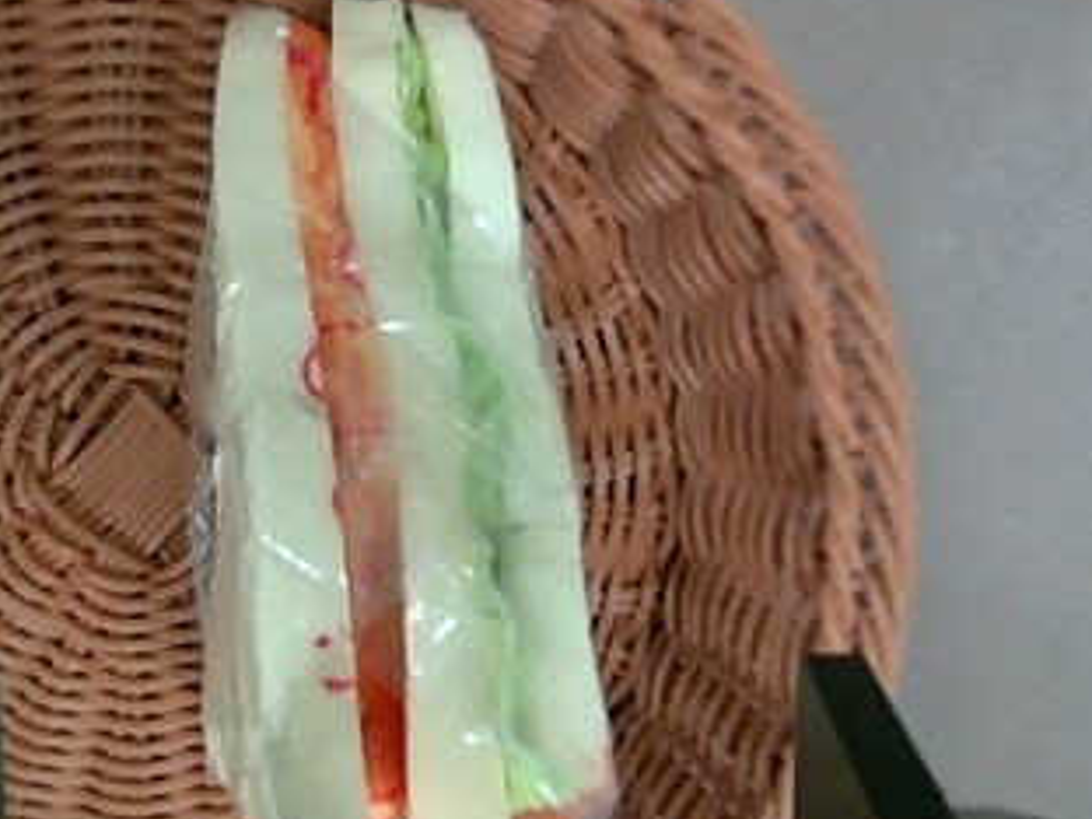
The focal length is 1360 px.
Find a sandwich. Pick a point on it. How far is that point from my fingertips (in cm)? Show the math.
Where the fingertips would meet: pixel (409, 681), depth ≈ 16.3 cm
Sandwich: pixel (404, 691), depth ≈ 19.4 cm
Ahead = object depth - fingertip depth = 19.4 - 16.3 = 3.1 cm
Right of the fingertips ≈ -0.3 cm
Down from the fingertips ≈ 1.1 cm
Straight-line distance = √(ahead² + right² + down²) = √(3.1² + (-0.3)² + 1.1²) = 3.3 cm
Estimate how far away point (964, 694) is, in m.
0.302
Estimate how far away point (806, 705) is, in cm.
13.9
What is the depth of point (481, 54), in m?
0.246
